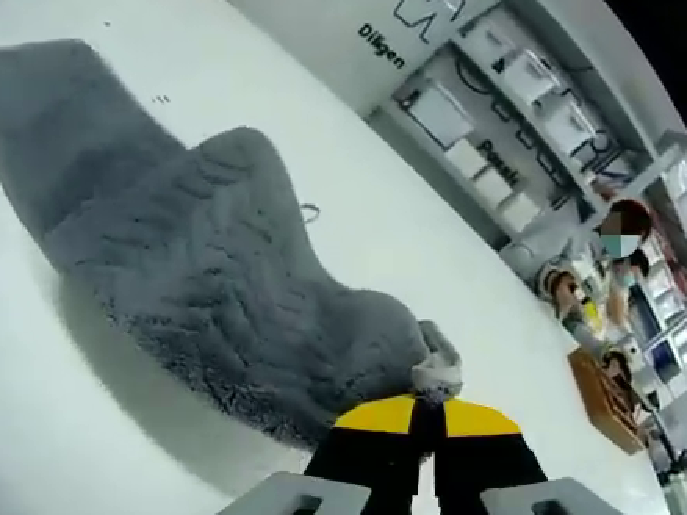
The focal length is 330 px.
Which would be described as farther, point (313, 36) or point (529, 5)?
point (313, 36)

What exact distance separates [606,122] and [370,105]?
185.7 centimetres

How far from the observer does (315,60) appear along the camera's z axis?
224.3cm

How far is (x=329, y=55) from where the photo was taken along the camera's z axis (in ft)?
7.229

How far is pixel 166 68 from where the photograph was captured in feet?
1.080

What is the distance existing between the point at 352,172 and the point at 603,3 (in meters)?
2.760

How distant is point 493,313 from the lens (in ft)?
1.738

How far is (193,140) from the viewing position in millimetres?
292

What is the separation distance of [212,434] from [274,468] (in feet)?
0.129

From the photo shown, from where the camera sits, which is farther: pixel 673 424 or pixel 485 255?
pixel 673 424

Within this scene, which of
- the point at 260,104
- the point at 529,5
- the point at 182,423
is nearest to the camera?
the point at 182,423

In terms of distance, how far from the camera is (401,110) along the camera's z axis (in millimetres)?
1788

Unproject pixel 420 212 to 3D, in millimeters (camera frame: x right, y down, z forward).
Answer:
(147, -88, 623)

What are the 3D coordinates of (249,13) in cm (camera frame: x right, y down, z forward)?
(-89.3, -192.2, 208.0)

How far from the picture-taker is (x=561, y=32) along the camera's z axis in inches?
50.78

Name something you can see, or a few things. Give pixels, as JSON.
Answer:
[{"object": "towel", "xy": [194, 262]}]

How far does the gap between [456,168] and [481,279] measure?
4.643 feet

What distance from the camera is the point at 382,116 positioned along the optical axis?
2.269 metres
